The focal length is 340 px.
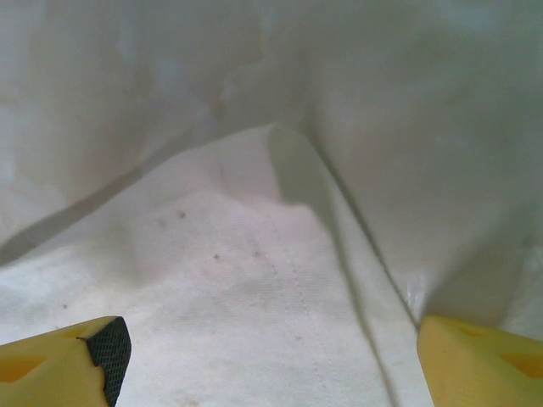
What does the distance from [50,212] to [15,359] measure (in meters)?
0.051

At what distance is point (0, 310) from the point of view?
13.1 cm

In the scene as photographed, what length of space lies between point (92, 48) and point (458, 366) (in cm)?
11.7

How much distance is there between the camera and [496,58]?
0.066 m

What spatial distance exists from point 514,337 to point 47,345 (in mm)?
105

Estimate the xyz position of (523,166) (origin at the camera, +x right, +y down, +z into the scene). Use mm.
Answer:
(55, -9, 73)

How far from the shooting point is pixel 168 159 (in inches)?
3.54

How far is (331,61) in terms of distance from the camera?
2.85 inches

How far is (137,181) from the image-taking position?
94mm

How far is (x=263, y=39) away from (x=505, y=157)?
5.9 centimetres

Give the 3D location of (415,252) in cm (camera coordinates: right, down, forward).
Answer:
(3.6, 1.1, 8.4)

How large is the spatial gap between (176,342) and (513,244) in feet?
0.346

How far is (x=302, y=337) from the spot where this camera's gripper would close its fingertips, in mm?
13

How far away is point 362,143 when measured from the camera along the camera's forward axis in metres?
0.078

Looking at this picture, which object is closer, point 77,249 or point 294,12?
point 294,12

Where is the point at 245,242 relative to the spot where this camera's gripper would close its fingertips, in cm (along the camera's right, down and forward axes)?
(-0.8, -2.6, 0.0)

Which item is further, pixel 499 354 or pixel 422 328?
pixel 422 328

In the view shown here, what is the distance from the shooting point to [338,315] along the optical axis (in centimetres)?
9.6

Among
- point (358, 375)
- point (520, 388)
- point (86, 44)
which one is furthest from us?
point (358, 375)

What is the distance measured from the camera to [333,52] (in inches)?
2.82

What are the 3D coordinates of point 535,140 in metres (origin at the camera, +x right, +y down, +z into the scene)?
(0.056, -0.014, 0.070)

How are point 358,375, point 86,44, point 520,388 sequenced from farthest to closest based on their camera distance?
1. point 358,375
2. point 86,44
3. point 520,388

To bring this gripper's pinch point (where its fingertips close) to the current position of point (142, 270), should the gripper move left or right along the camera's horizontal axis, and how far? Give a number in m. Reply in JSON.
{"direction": "left", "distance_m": 0.042}

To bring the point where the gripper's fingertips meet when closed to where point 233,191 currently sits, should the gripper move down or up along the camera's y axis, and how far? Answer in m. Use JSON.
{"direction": "up", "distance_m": 0.040}

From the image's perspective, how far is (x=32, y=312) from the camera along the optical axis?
5.00 inches

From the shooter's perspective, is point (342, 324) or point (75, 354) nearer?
point (75, 354)

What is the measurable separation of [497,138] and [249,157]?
56mm
